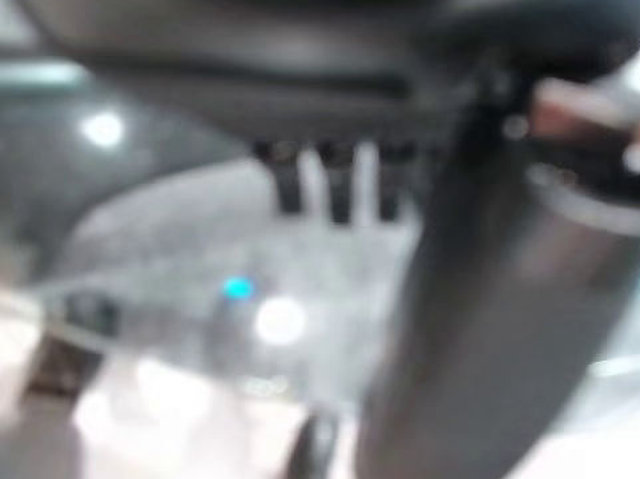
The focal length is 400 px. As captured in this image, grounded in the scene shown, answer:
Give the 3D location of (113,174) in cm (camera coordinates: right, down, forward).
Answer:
(-12.7, -3.9, 27.2)

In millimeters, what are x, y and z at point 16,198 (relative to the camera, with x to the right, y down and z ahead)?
(-181, -24, 269)

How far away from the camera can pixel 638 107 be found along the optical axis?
44 mm

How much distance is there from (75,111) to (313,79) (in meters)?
0.20

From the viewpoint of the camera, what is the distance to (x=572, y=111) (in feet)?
0.15

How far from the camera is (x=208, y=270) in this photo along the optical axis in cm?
54.8

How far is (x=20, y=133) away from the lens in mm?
215

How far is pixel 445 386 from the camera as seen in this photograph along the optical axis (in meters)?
0.07

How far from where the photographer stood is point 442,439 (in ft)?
0.25

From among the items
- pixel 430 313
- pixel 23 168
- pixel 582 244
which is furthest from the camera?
pixel 23 168

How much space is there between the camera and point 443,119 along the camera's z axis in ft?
0.20

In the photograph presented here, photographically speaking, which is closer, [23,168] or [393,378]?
[393,378]

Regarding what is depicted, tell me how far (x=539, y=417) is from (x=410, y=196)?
78 millimetres

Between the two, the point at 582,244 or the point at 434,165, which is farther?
the point at 434,165

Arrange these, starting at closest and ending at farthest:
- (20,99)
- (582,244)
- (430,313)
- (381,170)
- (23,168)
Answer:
(582,244) < (430,313) < (381,170) < (20,99) < (23,168)

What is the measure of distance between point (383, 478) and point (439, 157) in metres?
0.08

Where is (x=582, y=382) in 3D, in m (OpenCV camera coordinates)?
(0.039, 0.021, 0.055)

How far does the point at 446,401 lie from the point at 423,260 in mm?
26

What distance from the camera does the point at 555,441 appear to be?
0.67 m

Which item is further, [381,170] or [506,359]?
[381,170]

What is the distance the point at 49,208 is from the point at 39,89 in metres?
0.12

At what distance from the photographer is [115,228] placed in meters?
0.51

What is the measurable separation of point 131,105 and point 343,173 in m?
0.15
